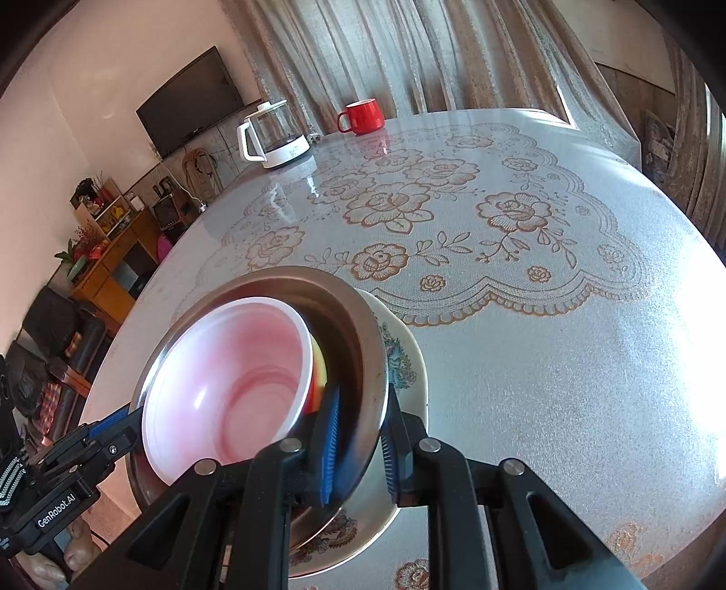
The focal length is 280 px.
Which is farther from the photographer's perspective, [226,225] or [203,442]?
[226,225]

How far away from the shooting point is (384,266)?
0.254 metres

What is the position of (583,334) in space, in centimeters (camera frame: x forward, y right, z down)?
(15.0, 16.2, 1.2)

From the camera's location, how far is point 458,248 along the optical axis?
239mm

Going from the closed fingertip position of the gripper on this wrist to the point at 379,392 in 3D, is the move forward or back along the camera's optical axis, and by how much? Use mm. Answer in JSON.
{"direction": "back", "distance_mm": 25}

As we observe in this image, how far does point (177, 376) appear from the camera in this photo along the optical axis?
151 mm

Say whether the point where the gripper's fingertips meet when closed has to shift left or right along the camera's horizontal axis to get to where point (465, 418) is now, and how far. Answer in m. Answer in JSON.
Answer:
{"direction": "right", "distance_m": 0.064}

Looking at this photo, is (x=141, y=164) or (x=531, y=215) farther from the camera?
(x=141, y=164)

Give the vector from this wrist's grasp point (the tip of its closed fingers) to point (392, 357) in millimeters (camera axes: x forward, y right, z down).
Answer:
(17, 18, -15)

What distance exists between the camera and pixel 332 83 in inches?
50.99

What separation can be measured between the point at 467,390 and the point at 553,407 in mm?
58

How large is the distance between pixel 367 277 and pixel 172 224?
106.66 inches

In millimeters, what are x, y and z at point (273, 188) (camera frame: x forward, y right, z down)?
(518, -173, -269)

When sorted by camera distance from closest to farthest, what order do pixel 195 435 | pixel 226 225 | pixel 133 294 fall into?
pixel 195 435 → pixel 226 225 → pixel 133 294

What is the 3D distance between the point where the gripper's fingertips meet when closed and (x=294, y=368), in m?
0.048

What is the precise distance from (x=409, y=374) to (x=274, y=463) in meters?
0.084

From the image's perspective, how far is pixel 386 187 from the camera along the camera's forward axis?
0.359 metres

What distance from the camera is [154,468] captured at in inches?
3.97

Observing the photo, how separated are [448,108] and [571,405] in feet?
5.996

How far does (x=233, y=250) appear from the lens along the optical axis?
0.385 meters

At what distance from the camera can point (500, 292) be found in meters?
0.196

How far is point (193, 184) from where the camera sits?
1.929 metres

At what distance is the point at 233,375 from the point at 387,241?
0.642ft

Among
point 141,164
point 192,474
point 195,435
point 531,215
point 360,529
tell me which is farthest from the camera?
point 141,164

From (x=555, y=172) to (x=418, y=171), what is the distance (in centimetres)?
21.1

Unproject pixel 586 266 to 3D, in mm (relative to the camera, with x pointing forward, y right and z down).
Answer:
(181, 203, -45)
